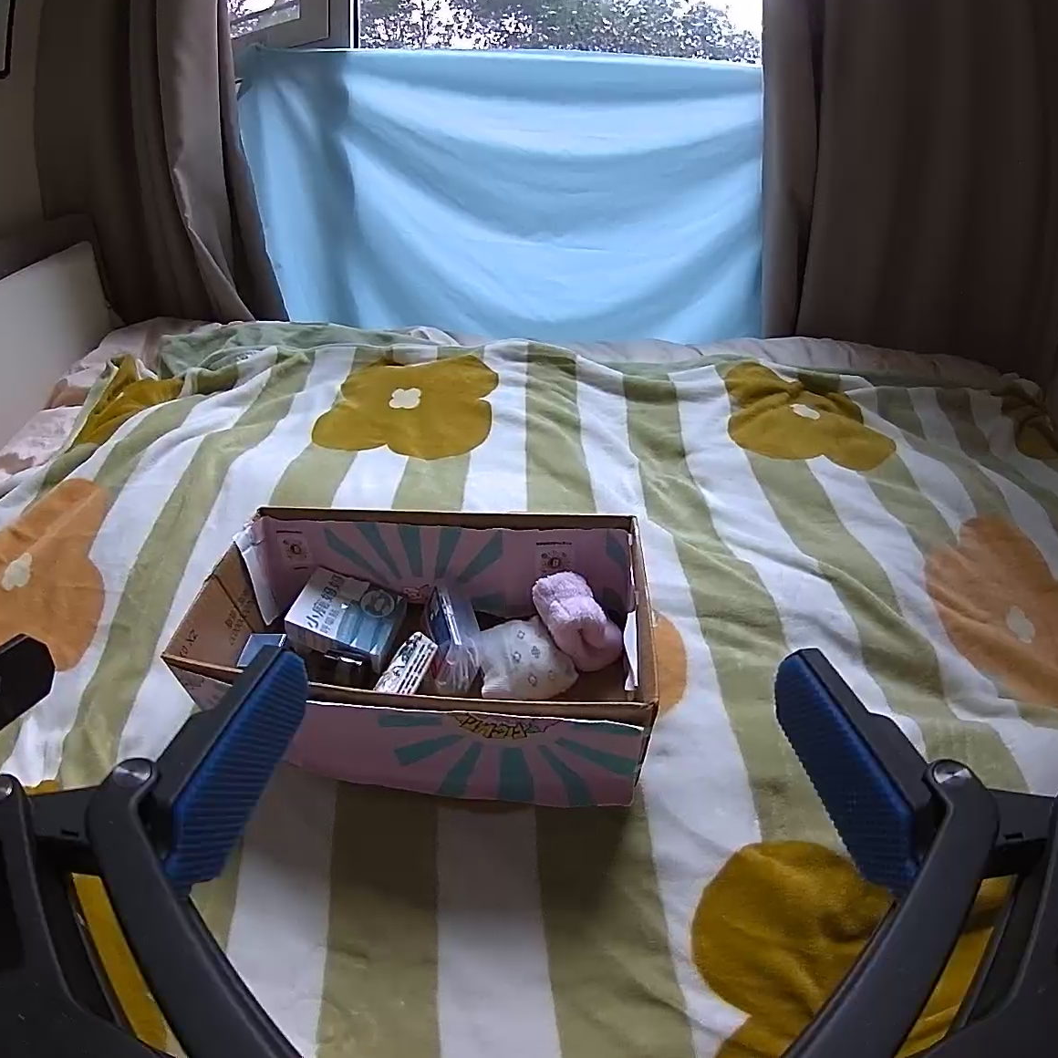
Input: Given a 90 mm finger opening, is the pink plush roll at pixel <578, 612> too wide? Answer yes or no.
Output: no
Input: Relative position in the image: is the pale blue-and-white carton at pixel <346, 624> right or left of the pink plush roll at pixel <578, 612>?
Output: left
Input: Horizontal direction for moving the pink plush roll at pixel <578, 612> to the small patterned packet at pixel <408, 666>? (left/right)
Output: left
